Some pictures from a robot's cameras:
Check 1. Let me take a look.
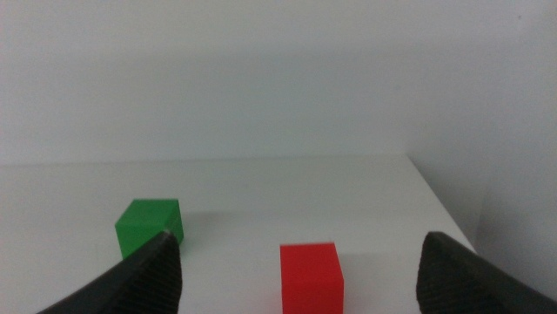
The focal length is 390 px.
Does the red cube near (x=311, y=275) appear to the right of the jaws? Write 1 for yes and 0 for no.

1

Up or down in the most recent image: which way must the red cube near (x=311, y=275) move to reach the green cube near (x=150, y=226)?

up

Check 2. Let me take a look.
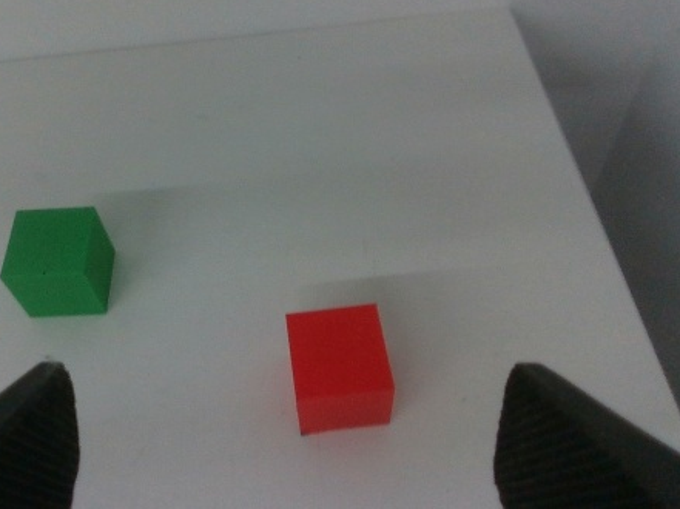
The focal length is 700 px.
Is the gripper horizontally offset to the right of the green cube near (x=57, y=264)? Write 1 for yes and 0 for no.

1

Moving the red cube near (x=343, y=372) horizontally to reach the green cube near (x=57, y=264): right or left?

left

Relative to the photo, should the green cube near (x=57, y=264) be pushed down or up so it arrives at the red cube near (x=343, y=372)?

down

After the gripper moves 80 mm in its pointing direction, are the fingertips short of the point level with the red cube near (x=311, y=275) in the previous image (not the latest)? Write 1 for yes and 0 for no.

1

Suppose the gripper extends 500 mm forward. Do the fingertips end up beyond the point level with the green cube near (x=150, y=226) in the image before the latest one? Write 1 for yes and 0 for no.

1

